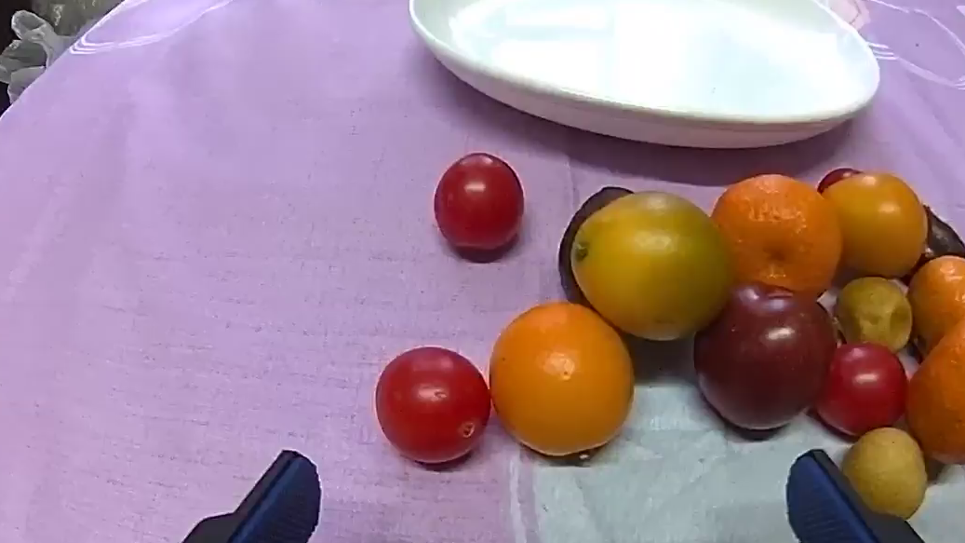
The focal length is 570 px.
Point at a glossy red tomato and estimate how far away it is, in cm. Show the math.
Position in the image: (433, 401)
Edges: (432, 346), (432, 463)
Size in the image = 463 - 346 = 117 px
Real size ~ 2.9 cm
Distance = focal length * real size / size in the image = 570 * 2.9 / 117 = 14.1 cm
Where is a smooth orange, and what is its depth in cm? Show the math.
Position in the image: (557, 368)
Edges: (561, 303), (561, 454)
Size in the image = 454 - 303 = 151 px
Real size ~ 3.8 cm
Distance = focal length * real size / size in the image = 570 * 3.8 / 151 = 14.3 cm
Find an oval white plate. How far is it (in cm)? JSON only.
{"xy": [609, 35], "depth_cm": 30.1}
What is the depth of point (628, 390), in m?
0.142
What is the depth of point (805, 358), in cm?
13.9
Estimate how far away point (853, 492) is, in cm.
8.9
